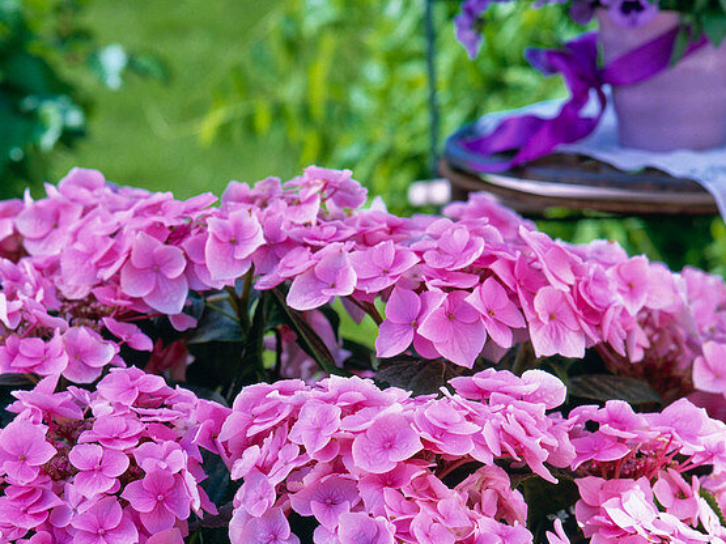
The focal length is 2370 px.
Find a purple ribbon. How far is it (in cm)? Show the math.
Location: (580, 98)
Opposite edges: (476, 164), (678, 29)
Apparent size = √((678 − 476)² + (164 − 29)²) = 243 px
Physical size ≈ 19.0 cm
Distance from the camera = focal length × physical size ÷ apparent size = 2370 × 19.0 ÷ 243 = 185.3 cm
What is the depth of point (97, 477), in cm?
129.4
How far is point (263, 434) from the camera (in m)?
1.322
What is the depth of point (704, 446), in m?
1.375
